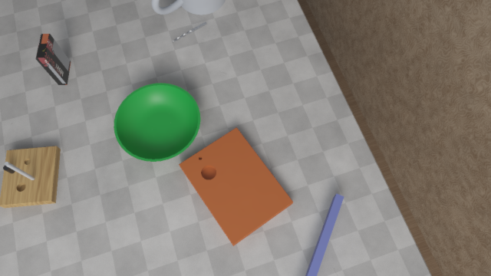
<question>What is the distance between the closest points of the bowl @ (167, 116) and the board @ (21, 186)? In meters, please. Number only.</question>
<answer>0.08</answer>
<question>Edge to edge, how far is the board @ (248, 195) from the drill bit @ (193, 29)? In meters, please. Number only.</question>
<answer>0.16</answer>
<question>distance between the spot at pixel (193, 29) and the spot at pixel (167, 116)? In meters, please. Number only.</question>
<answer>0.14</answer>
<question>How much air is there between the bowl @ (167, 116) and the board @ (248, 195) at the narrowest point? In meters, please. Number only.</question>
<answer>0.01</answer>
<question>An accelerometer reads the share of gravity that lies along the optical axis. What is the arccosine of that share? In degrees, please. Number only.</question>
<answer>22</answer>
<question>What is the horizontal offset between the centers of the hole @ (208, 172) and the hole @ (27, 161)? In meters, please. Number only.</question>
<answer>0.22</answer>
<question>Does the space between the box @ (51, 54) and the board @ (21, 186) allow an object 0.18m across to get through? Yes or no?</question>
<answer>no</answer>
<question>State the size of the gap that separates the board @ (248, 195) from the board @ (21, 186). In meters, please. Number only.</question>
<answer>0.15</answer>
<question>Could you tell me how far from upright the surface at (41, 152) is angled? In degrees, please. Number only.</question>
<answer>90</answer>
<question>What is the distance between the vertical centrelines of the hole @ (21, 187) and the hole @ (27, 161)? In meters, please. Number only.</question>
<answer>0.03</answer>
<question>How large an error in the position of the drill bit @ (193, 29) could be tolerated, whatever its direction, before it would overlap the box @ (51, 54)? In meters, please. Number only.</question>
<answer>0.14</answer>
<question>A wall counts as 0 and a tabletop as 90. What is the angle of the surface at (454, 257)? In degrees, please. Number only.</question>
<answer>0</answer>
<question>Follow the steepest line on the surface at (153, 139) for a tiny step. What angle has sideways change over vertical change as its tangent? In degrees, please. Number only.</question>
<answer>90</answer>
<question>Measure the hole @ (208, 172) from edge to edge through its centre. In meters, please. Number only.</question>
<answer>0.02</answer>
